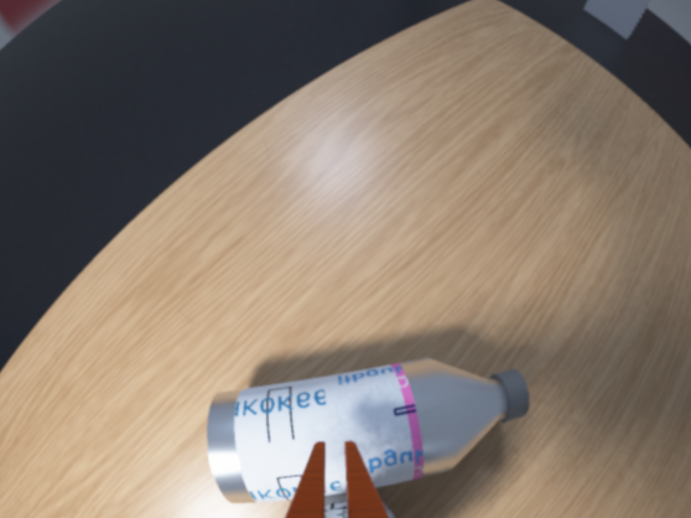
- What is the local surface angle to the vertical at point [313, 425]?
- Roughly 75 deg.
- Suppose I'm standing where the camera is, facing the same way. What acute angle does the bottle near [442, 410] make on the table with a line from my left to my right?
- Roughly 10 deg.
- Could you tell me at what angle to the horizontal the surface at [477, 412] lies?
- Roughly 31 deg.
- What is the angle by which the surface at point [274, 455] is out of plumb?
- Roughly 84 deg.
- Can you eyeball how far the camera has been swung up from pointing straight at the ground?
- Roughly 22 deg.
